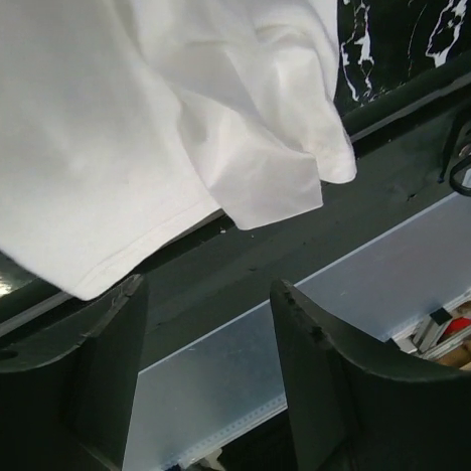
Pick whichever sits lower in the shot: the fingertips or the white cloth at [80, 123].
the fingertips
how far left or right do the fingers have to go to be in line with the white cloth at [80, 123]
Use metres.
left by 0.055m
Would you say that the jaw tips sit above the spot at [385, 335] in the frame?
yes
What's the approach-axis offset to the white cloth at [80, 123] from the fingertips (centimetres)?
6.0cm
